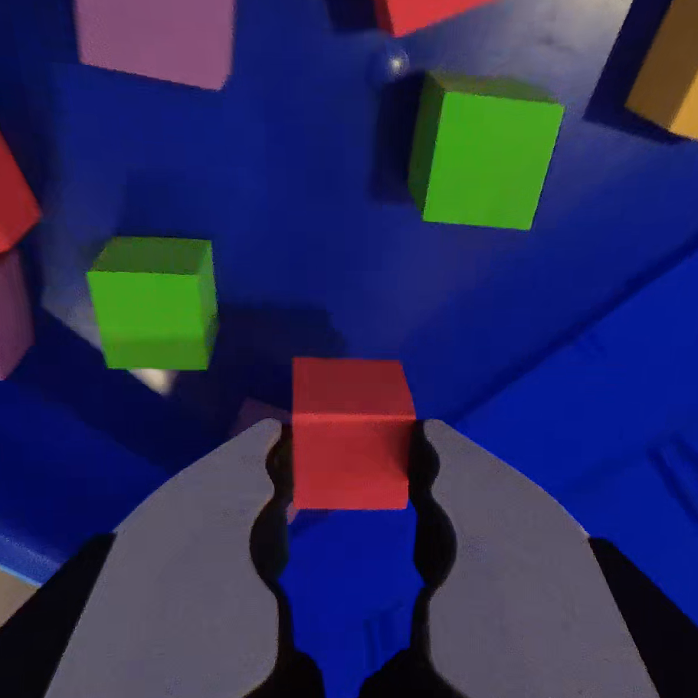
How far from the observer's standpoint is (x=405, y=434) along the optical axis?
12.6cm

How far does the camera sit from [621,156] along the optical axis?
0.547 ft

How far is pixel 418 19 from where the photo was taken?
12.8cm

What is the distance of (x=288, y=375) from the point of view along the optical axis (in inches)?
7.50

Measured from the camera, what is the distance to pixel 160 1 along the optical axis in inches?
4.90

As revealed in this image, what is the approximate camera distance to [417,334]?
0.19 m

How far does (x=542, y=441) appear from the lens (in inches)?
6.84

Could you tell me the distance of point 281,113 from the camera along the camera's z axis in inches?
6.22

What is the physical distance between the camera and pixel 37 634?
0.236 ft

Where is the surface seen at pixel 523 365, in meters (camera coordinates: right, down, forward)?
(0.055, 0.008, 0.194)
